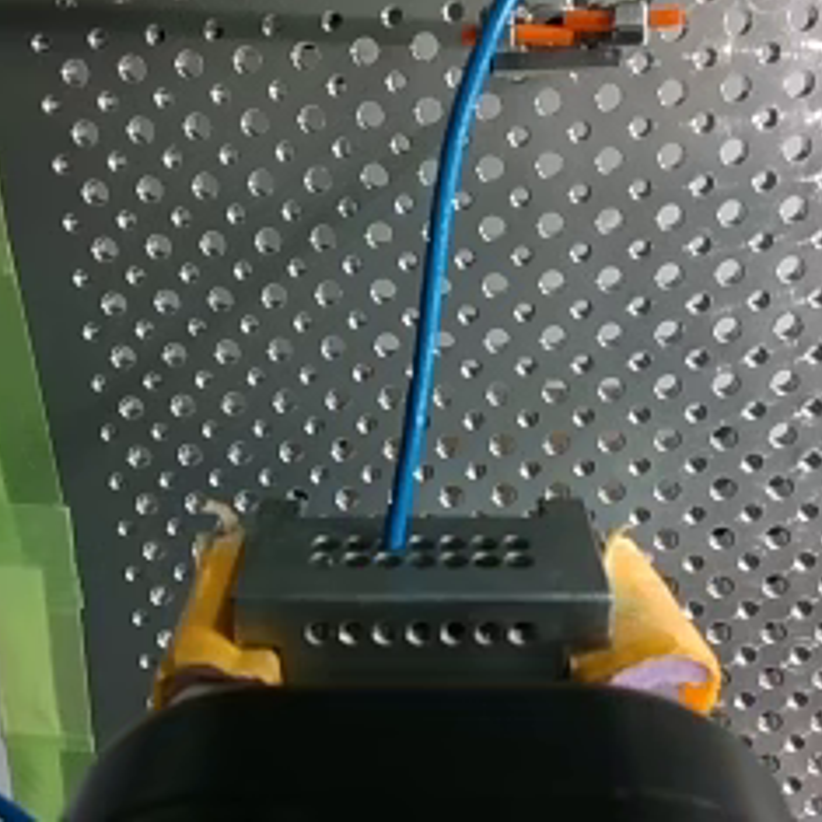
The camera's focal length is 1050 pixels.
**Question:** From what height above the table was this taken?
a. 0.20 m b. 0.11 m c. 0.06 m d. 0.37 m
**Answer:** d

